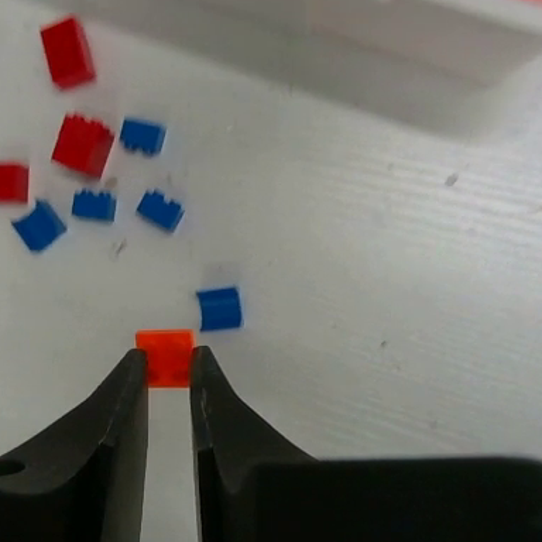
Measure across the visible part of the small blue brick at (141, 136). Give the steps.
Real size ≈ 1.7 cm
Endpoints: (122, 131), (163, 142)
Apparent size = √((163 − 122)² + (142 − 131)²) = 42 px
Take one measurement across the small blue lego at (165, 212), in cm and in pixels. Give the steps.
Real size ≈ 1.7 cm
Endpoints: (143, 199), (179, 221)
Apparent size = √((179 − 143)² + (221 − 199)²) = 42 px
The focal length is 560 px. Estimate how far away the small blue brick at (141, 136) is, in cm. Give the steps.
Depth = focal length × real size ÷ apparent size = 560 × 1.7 ÷ 42 = 22.7 cm
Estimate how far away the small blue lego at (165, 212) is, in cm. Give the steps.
Depth = focal length × real size ÷ apparent size = 560 × 1.7 ÷ 42 = 22.7 cm
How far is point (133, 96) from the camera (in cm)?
22.5
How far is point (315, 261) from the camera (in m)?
0.21
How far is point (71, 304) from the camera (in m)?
0.23
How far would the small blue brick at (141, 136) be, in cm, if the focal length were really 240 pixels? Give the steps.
Depth = focal length × real size ÷ apparent size = 240 × 1.7 ÷ 42 = 9.7 cm
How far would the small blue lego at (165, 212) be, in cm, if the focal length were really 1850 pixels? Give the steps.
Depth = focal length × real size ÷ apparent size = 1850 × 1.7 ÷ 42 = 74.9 cm
